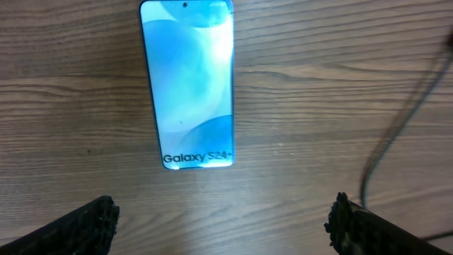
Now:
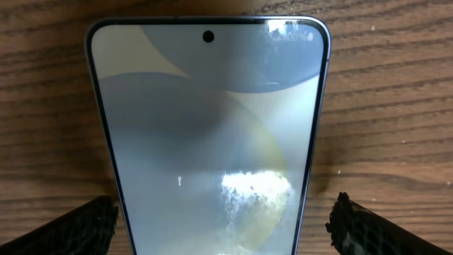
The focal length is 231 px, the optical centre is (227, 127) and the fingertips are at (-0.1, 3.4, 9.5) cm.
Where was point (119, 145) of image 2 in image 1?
[152, 64]
